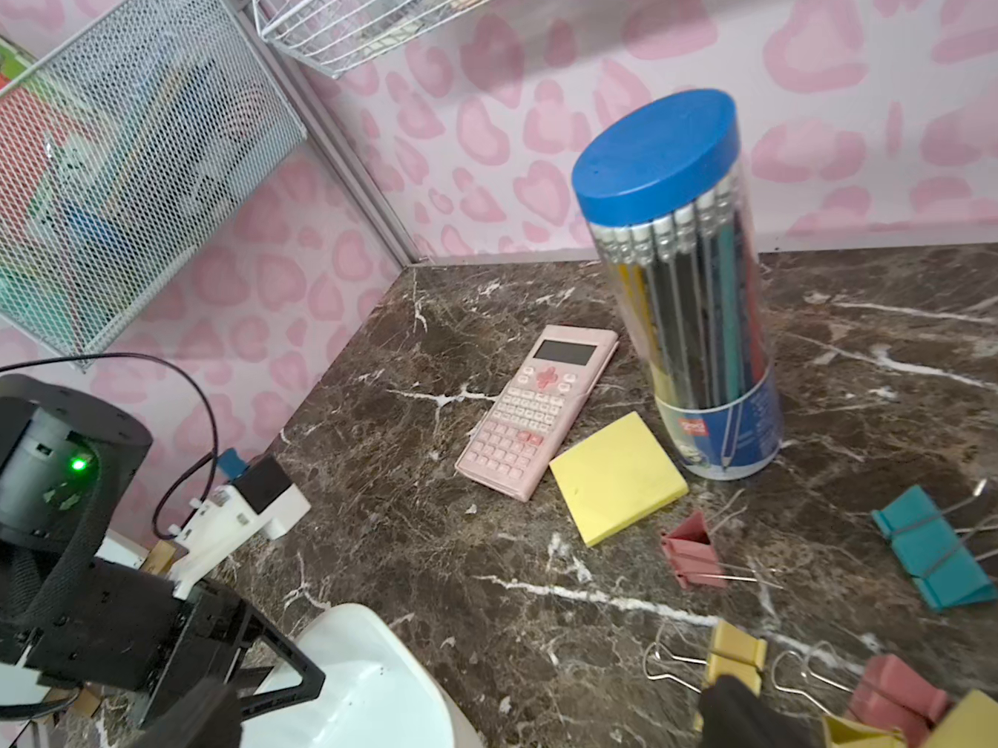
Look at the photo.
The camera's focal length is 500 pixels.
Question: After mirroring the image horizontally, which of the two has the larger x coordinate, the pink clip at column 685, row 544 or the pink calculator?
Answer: The pink calculator

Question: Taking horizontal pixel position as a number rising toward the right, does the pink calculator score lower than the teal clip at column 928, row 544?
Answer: Yes

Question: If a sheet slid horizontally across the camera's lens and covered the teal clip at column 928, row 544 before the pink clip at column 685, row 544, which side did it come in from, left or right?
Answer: Right

